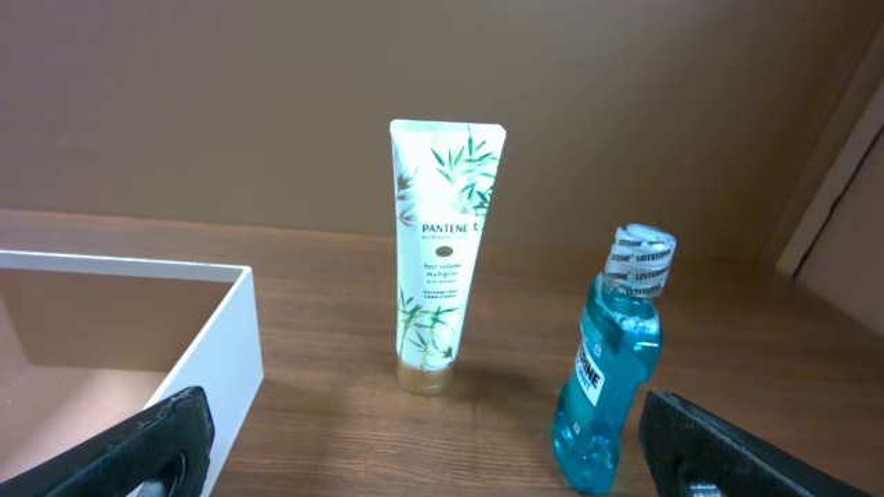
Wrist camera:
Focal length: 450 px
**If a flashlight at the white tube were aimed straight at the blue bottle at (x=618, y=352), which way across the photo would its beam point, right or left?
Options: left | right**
right

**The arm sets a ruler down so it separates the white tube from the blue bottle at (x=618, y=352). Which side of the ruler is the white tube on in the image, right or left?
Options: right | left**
left

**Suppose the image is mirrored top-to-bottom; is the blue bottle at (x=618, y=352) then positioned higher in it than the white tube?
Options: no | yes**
yes

